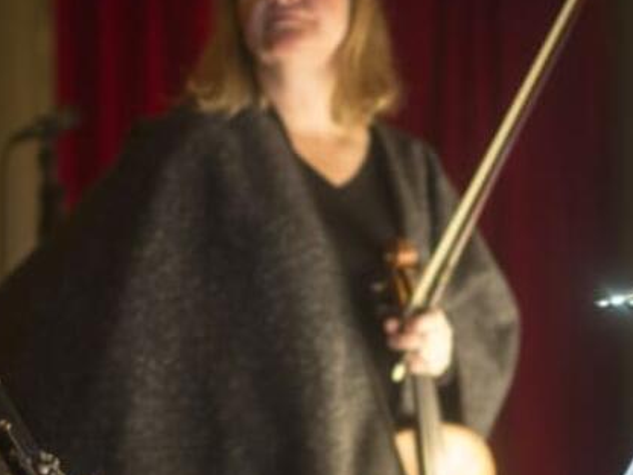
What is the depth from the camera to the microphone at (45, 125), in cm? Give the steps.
Edge pixels: (9, 143), (78, 110)
Physical span across the line of sight ~ 17.3 cm
Apparent span = sqrt((78 - 9)**2 + (143 - 110)**2) = 76 px
Focal length ~ 1740 px
Distance from the camera = focal length * physical span / apparent span = 1740 * 17.3 / 76 = 396.1 cm
